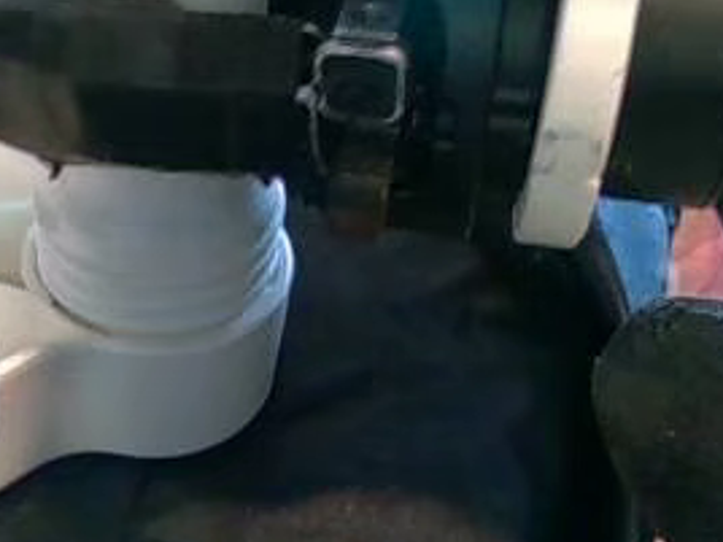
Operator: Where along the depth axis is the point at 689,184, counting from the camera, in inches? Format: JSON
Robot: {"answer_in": 6.8}
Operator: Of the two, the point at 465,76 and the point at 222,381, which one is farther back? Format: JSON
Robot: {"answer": "point at 222,381"}
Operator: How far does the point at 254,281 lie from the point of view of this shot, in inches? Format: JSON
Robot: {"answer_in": 8.1}
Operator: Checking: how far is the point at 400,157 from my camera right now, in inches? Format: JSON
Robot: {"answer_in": 6.4}
